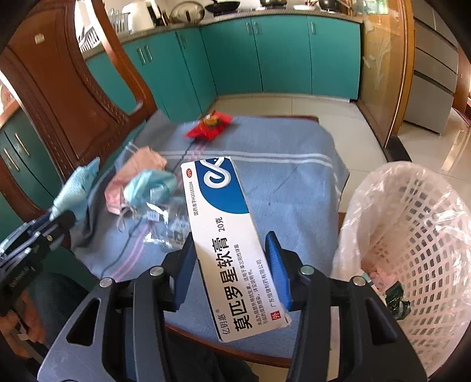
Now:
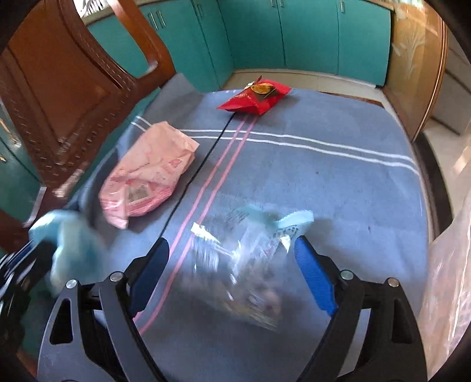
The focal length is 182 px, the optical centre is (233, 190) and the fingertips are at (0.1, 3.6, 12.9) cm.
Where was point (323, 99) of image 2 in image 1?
[260, 122]
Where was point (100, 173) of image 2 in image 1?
[102, 182]
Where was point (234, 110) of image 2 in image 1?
[194, 137]
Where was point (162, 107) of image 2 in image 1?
[146, 136]
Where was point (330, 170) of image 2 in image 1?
[248, 171]
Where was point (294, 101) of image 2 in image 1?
[236, 127]
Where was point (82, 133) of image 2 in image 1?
[92, 152]
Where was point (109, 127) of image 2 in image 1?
[110, 150]
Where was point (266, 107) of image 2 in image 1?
[215, 133]
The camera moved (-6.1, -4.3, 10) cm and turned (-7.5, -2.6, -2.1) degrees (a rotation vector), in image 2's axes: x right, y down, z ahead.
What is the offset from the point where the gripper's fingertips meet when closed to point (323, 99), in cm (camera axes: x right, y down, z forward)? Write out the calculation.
Match in image 1: (260, 122)
Lens distortion: too large to triangulate
Depth by eye ≈ 21.7 cm
Right of the camera ≈ 13.2 cm
Down from the camera ≈ -13.4 cm
Offset = (right, down, depth) − fingertips = (13.2, -13.4, 21.7) − (0.1, 3.6, 12.9) = (13.1, -17.0, 8.8) cm
Would the fingertips close on that exact spot? no
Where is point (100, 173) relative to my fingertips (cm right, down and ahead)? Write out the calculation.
Match in image 1: (102, 182)
Lens distortion: significant, but it mostly cancels in the depth
Without the rotation = (102, 182) rotated by (7.5, 2.6, 2.1) degrees = (113, 154)
Disparity in y = 154 − 173 = -19 px
Pixels from centre = 154 − 190 = -36 px
Depth = (focal length × move down − pixels from centre × move ahead) / disparity = (182 × (-4.3) − (-36) × 10) / (-19) = (-782.6 − (-360)) / (-19) = -422.6 / (-19) = 22.2 cm
Right of the camera ≈ -20.2 cm
Down from the camera ≈ -2.7 cm
Offset = (right, down, depth) − fingertips = (-20.2, -2.7, 22.2) − (0.1, 3.6, 12.9) = (-20.3, -6.3, 9.3) cm
Would the fingertips close on that exact spot? no
